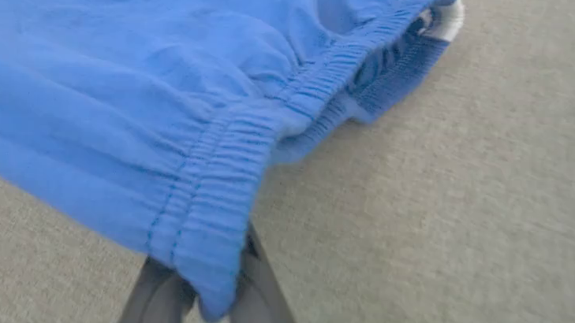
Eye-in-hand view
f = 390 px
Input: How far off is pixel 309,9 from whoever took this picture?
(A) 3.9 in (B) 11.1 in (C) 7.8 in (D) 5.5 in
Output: C
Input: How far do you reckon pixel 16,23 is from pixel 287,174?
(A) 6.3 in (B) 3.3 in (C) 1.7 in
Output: A
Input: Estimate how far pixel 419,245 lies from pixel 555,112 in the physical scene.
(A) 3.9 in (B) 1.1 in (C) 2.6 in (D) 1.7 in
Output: A
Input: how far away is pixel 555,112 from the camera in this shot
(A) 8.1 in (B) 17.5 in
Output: A
